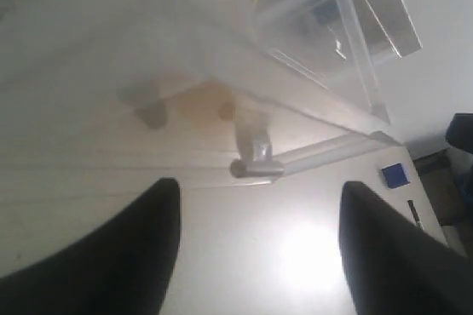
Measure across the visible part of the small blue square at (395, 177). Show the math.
True span ≈ 6.8 cm
Edge pixels: (391, 166), (399, 186)
Span in pixels = √((399 − 391)² + (186 − 166)²) = 22 px
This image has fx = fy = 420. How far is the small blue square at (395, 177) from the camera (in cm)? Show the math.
Distance = focal length × true span / span in pixels = 420 × 6.8 / 22 = 129.8 cm
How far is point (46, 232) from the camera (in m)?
0.260
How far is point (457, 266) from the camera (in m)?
0.076
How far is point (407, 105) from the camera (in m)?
1.472
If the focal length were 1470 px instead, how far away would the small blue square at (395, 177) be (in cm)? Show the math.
Distance = focal length × true span / span in pixels = 1470 × 6.8 / 22 = 454.4 cm
